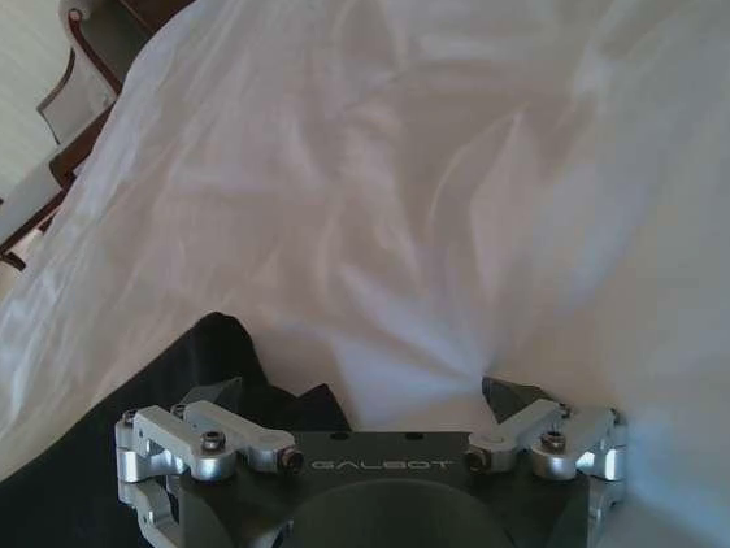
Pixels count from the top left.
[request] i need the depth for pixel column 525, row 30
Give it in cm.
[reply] The z-distance from the camera to pixel column 525, row 30 is 31 cm.
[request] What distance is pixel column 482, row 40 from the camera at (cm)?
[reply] The range from the camera to pixel column 482, row 40 is 33 cm.
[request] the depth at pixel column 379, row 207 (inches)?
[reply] From the lens, pixel column 379, row 207 is about 12 in away.
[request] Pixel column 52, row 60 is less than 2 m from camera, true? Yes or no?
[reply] No.
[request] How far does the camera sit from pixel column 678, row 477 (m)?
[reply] In this image, the depth of pixel column 678, row 477 is roughly 0.14 m.
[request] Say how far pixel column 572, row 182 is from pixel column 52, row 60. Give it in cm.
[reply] From pixel column 572, row 182 to pixel column 52, row 60 it is 388 cm.
